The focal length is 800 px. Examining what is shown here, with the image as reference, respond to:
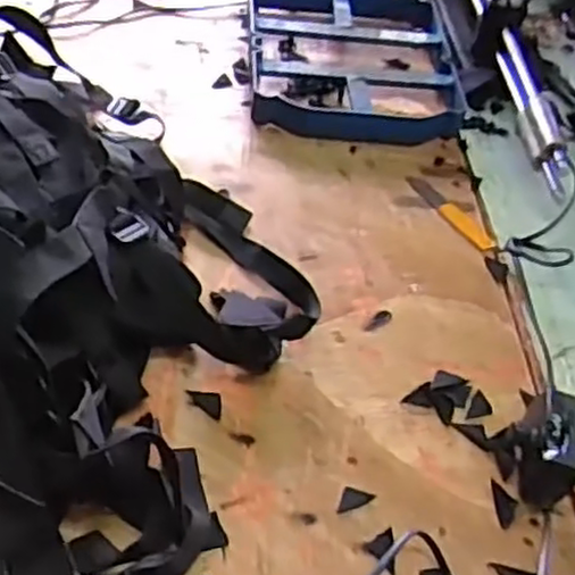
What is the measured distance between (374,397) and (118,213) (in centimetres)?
23.9

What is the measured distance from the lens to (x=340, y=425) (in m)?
0.593

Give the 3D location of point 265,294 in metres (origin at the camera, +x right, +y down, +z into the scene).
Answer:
(-0.019, 0.006, 0.660)

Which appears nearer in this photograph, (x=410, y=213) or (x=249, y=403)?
(x=249, y=403)

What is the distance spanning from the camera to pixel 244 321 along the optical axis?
608 millimetres

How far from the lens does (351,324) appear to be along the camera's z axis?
0.663 metres

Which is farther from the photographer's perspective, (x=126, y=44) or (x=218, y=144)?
(x=126, y=44)

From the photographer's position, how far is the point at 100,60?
2.781ft

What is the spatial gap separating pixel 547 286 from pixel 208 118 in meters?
0.359

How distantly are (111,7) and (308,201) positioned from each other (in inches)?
14.56

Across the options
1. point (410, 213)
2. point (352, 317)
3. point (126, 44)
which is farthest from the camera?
point (126, 44)

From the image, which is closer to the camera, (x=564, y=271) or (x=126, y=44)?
(x=564, y=271)

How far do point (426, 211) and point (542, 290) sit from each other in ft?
0.411

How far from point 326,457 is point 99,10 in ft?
2.011

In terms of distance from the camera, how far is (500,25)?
0.880 m

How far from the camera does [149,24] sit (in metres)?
0.916

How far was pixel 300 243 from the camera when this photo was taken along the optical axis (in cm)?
70.9

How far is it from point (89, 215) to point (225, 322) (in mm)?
130

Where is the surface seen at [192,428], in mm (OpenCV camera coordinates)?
(-69, 103, 571)

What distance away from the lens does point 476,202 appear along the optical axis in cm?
77.2

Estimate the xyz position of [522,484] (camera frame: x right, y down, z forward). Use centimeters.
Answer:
(16.5, 13.9, 57.1)

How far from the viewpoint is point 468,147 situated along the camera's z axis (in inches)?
32.63

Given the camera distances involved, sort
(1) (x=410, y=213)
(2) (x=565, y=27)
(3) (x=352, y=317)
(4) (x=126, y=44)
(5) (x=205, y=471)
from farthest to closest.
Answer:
(2) (x=565, y=27) → (4) (x=126, y=44) → (1) (x=410, y=213) → (3) (x=352, y=317) → (5) (x=205, y=471)
